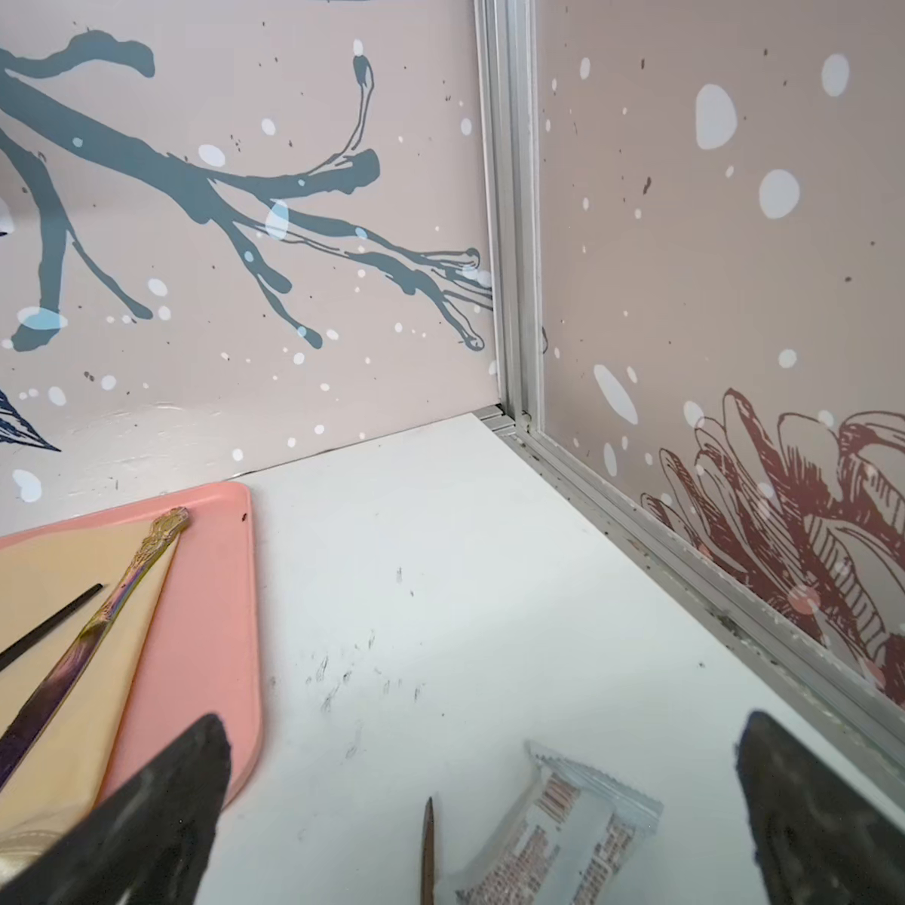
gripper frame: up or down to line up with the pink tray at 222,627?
down
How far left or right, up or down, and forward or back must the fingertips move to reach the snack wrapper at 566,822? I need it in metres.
0.03 right, 0.11 down, 0.05 forward
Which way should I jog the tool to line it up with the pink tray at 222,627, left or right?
left
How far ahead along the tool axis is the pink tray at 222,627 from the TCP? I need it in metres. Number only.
0.16
